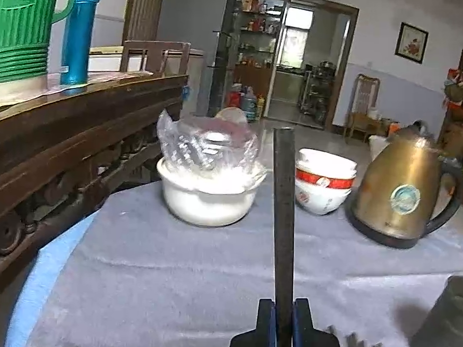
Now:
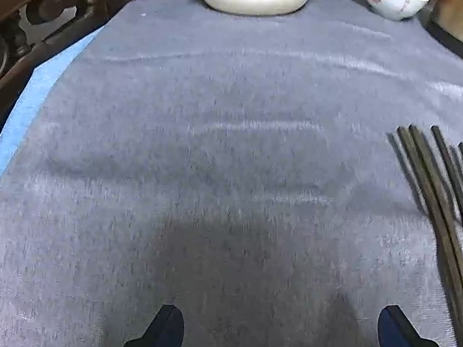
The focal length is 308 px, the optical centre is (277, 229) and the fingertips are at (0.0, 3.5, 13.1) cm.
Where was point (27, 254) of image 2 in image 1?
out of view
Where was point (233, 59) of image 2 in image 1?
[192, 275]
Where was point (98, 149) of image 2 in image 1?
[102, 340]
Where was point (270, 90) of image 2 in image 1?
[217, 306]
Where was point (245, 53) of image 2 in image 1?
[201, 270]
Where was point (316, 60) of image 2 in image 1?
[251, 276]
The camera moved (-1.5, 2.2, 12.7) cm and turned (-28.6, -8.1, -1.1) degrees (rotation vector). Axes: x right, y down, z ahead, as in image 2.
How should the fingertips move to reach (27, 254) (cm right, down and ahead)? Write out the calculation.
In image 1: out of view, so can't triangulate
Depth by eye: about 14.2 cm
Right of the camera: about -15.4 cm
Down from the camera: about 1.6 cm
Offset = (right, down, depth) - fingertips = (-15.4, 1.6, 14.2) - (0.0, 3.5, 13.1) = (-15.4, -1.9, 1.1) cm
Would closing now pinch that exact spot? no
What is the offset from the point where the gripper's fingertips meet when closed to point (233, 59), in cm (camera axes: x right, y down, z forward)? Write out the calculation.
In image 1: (192, 275)
Lens distortion: too large to triangulate
Depth by eye: about 25.5 cm
Right of the camera: about -4.1 cm
Down from the camera: about -15.9 cm
Offset = (right, down, depth) - fingertips = (-4.1, -15.9, 25.5) - (0.0, 3.5, 13.1) = (-4.1, -19.4, 12.4) cm
Would closing now pinch that exact spot? no
